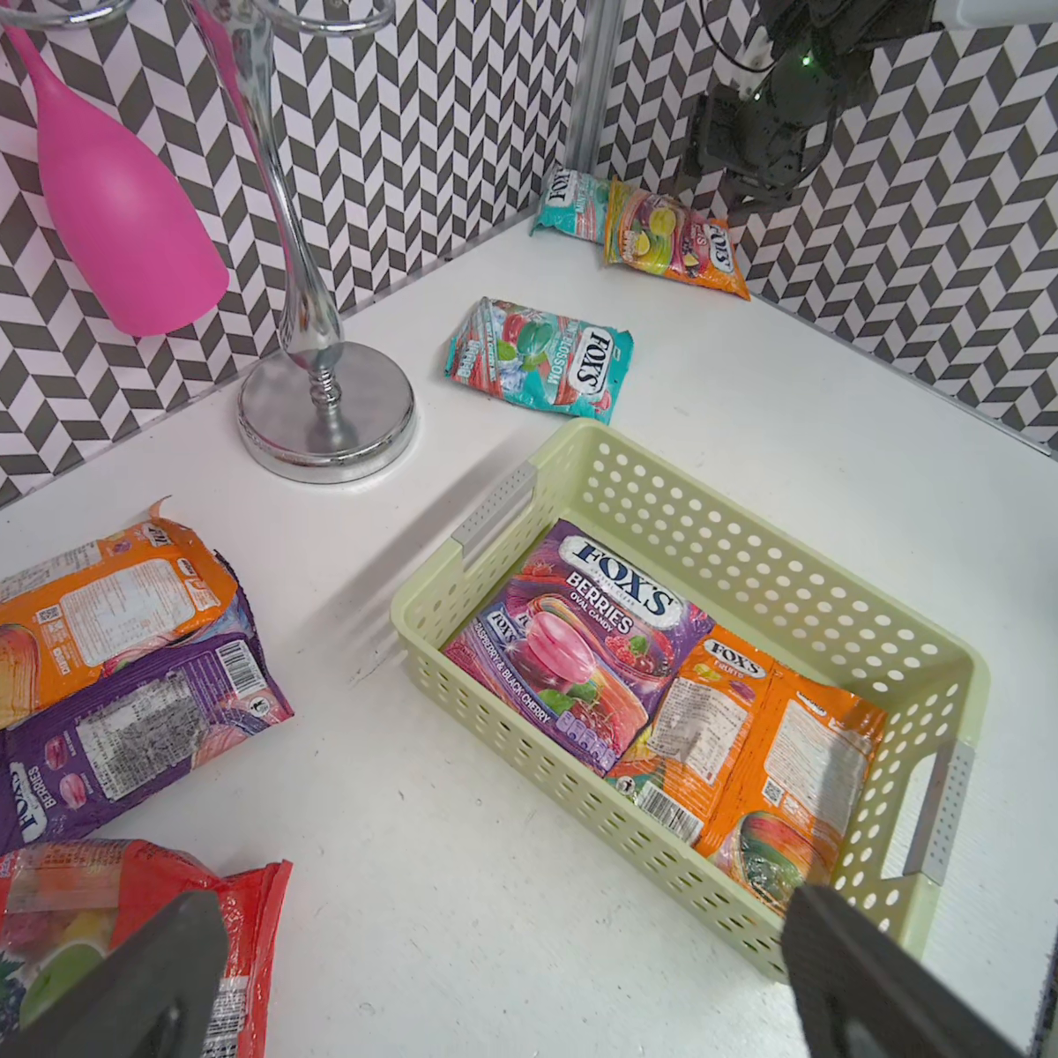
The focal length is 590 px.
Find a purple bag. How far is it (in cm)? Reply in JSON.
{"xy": [75, 765], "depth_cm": 33.2}
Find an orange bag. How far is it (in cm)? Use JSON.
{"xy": [57, 626], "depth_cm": 34.6}
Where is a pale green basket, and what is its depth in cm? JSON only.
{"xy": [756, 578], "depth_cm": 40.2}
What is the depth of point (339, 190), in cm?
52.7
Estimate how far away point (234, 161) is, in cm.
44.9
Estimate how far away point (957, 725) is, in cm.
32.4
